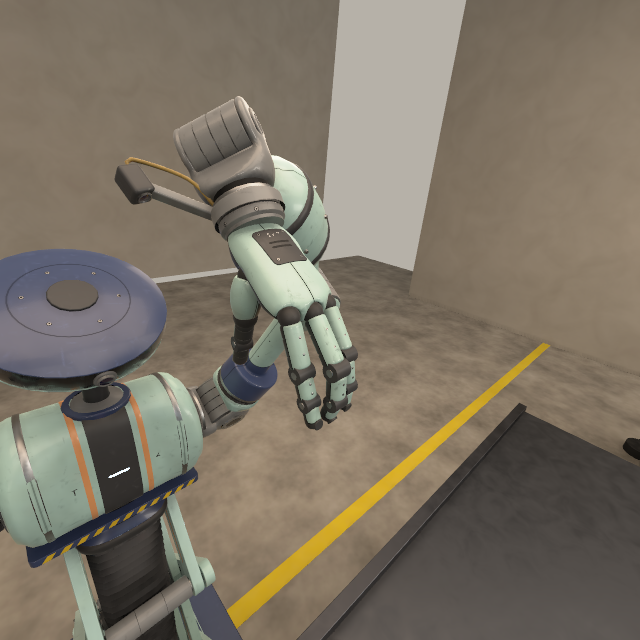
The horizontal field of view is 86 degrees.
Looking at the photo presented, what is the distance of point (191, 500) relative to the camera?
1793 mm

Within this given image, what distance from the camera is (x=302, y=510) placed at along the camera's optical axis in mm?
1793

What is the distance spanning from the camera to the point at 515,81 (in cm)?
370.9

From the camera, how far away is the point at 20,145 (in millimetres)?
3647

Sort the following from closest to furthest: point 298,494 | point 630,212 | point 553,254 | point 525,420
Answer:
point 525,420 → point 298,494 → point 630,212 → point 553,254

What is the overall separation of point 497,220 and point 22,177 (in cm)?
546.2

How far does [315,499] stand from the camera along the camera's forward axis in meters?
1.860

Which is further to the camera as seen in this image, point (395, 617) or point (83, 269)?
point (395, 617)

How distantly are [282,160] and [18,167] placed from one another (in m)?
4.876

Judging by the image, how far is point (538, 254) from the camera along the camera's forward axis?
389.9 cm

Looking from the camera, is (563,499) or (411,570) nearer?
(411,570)

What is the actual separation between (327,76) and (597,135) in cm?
437.8

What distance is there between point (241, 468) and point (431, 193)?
4.232 m

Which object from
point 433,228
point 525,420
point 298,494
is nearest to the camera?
point 525,420

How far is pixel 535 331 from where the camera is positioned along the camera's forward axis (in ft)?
13.428

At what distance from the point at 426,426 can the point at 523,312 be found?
2525mm

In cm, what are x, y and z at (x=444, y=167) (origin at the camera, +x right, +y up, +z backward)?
(163.6, 200.4, -446.6)

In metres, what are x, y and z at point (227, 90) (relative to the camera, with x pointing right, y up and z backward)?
(-1.326, 3.289, -4.872)

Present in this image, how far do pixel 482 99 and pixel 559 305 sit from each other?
8.374 ft

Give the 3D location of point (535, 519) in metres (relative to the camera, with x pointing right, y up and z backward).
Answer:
(0.566, -0.524, -0.893)

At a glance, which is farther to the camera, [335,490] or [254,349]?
[335,490]

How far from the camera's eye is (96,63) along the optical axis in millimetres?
3834

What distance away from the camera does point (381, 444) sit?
228.7 cm
